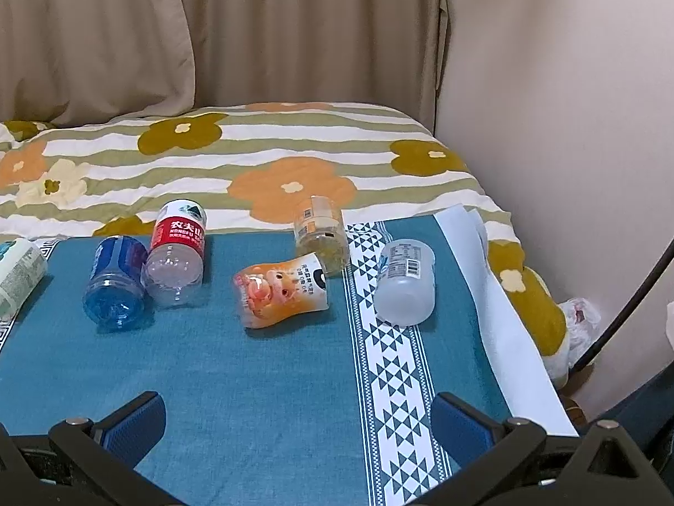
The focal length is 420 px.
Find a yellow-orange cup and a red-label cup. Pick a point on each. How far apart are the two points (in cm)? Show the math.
Yellow-orange cup: pixel (321, 233), depth ≈ 42.5 cm
Red-label cup: pixel (177, 256), depth ≈ 40.6 cm
Offset in the image plane ≈ 14.9 cm
Depth offset = 42.5 − 40.6 = 1.9 cm
Total distance = √(offset in the image plane² + depth offset²) = √(14.9² + 1.9²) = 15.0 cm
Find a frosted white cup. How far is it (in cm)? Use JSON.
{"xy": [405, 281], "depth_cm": 37.7}
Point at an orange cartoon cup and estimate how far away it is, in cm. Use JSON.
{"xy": [283, 294], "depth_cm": 37.8}
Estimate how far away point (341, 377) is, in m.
0.37
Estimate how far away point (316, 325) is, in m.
0.41
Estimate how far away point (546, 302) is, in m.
0.60
